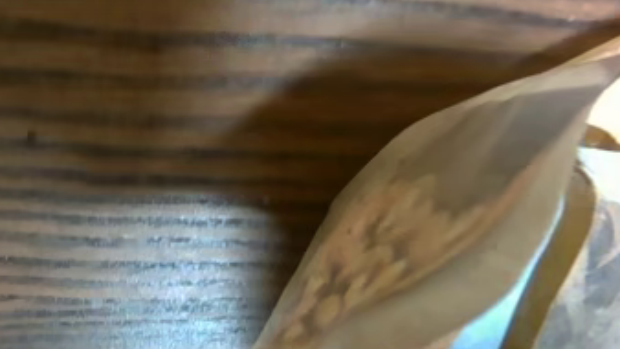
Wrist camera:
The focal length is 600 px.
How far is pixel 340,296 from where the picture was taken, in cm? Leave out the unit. 7.9
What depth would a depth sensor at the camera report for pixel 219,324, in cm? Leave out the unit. 9.9
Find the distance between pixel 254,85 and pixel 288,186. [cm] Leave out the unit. 1.7
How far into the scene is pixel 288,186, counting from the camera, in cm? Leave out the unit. 9.2
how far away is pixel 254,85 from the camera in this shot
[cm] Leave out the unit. 8.4
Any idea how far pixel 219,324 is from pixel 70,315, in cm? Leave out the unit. 2.5
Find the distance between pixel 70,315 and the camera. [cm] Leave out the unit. 9.2
